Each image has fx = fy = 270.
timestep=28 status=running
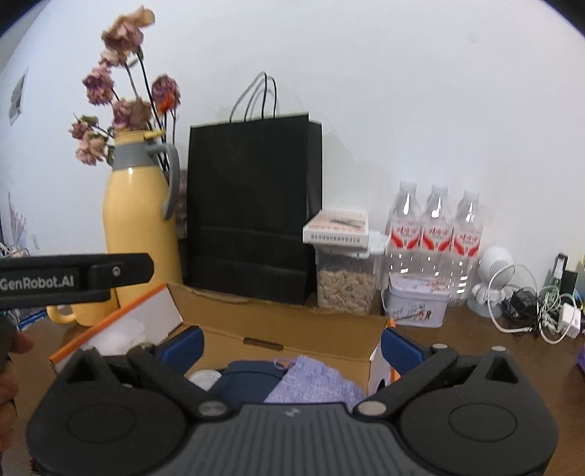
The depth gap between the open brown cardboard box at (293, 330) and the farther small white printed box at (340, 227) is 0.056 m.
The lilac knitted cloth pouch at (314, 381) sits 0.238 m from the camera.
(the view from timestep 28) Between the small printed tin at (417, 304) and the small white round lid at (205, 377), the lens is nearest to the small white round lid.
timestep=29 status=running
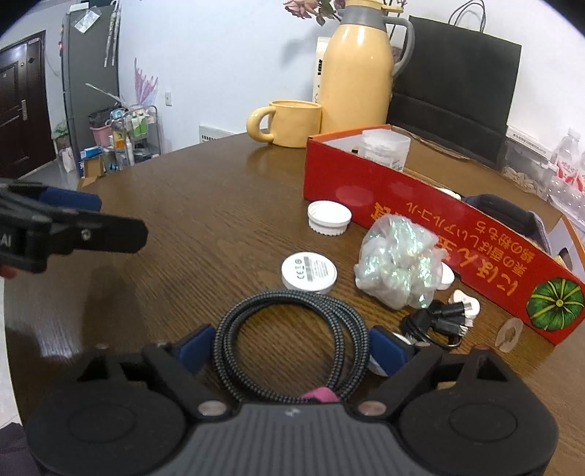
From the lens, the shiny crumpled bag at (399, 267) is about 0.160 m away.
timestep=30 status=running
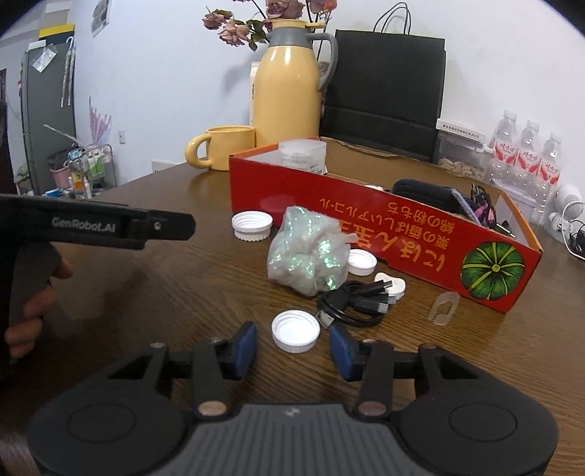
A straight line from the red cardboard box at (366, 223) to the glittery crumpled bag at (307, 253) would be 0.080 m long.
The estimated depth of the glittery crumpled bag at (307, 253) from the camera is 0.180 m.
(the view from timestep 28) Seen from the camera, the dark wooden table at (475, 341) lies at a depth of 0.358 m.
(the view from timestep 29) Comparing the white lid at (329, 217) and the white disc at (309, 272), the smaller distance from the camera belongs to the white disc.
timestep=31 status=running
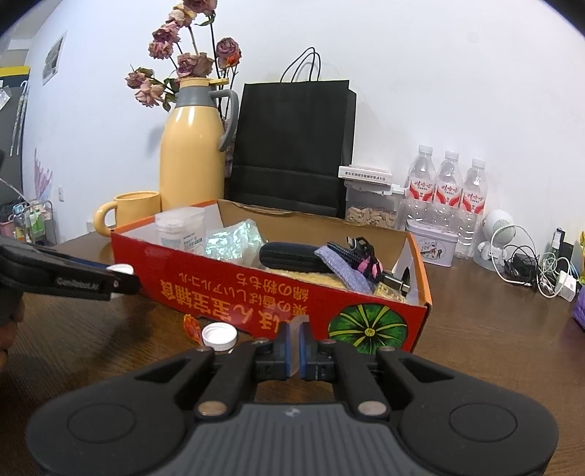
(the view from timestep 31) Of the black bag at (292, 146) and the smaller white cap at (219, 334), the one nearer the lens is the smaller white cap.
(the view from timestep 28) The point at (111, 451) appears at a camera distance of 0.034 m.
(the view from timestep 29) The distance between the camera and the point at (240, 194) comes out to 0.298 m.
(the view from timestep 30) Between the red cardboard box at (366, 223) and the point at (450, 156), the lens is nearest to the red cardboard box at (366, 223).
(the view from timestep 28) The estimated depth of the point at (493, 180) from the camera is 0.410 m.
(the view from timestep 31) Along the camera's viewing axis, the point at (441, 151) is 0.508 m out.
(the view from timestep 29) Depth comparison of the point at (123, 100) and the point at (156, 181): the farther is the point at (123, 100).
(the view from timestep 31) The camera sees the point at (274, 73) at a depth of 0.571 m.
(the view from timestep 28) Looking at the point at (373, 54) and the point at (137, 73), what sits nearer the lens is the point at (373, 54).
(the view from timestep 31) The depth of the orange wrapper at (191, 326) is 0.220 m.
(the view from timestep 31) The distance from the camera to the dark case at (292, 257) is 0.240 m.
